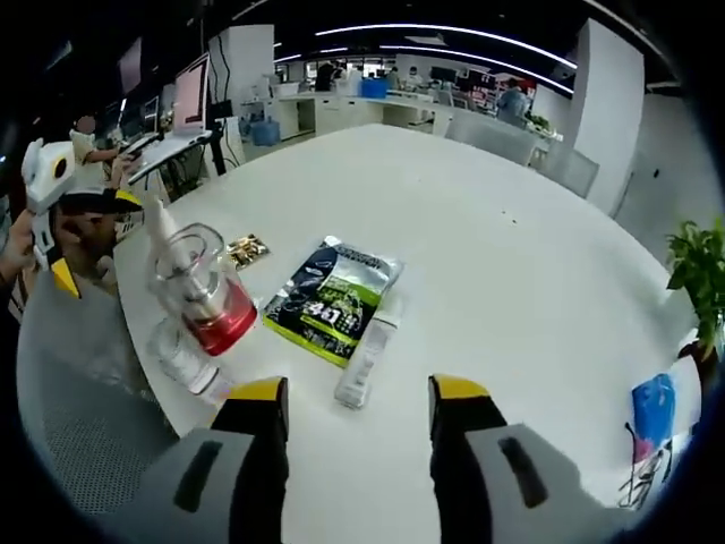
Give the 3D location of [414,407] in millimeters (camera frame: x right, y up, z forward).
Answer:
(47, -120, 183)

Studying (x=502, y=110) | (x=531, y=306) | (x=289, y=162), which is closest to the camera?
(x=531, y=306)

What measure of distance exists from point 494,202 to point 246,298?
20.76 inches

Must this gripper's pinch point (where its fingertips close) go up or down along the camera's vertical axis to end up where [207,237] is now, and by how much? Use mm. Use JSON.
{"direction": "up", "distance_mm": 70}

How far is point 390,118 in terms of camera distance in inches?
103.99

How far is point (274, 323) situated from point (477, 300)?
0.24 m

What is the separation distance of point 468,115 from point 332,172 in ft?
2.88

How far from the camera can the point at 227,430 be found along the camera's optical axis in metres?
0.06

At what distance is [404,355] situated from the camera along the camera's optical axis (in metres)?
0.22

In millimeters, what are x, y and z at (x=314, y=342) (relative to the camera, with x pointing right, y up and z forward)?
(-46, -70, 226)

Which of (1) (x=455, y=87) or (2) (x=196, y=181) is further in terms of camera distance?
(1) (x=455, y=87)

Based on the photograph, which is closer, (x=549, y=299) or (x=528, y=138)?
(x=549, y=299)

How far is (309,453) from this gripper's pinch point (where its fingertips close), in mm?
111

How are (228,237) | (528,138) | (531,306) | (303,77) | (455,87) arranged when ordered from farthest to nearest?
(303,77) > (455,87) > (528,138) > (228,237) > (531,306)

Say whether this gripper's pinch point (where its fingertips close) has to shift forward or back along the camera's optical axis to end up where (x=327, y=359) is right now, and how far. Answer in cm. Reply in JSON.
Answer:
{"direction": "forward", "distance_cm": 8.6}

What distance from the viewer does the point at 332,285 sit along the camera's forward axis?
0.910 feet

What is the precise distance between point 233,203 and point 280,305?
30.0 cm

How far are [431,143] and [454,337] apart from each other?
785 millimetres

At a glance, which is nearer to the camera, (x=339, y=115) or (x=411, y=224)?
(x=411, y=224)

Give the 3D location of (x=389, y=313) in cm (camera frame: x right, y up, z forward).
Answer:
(2.8, -4.0, 22.6)

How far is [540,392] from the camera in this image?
177 mm

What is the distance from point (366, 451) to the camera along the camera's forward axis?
15.5 cm

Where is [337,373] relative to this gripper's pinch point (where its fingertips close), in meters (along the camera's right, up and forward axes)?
(-0.033, -0.039, 0.078)

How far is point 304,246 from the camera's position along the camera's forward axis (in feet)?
1.09

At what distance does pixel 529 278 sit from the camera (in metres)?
0.29

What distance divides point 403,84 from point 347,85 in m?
2.70

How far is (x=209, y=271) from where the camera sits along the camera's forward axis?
0.269 feet
